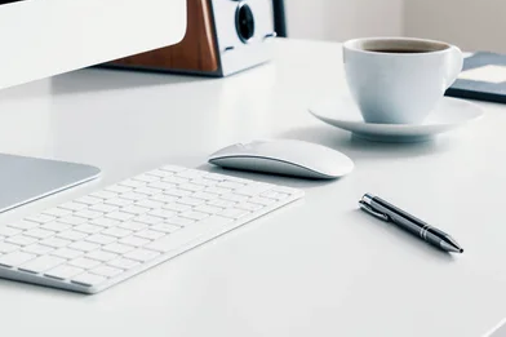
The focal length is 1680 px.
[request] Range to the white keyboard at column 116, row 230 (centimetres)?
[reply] 116.3 cm
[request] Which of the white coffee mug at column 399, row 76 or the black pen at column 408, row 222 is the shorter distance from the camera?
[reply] the black pen
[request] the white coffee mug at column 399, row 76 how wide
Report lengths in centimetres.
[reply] 9.5 cm
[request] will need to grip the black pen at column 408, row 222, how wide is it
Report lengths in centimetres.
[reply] 1.1 cm
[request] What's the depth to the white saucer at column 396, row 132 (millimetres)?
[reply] 1407 mm
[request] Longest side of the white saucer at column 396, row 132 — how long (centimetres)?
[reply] 14.5 cm
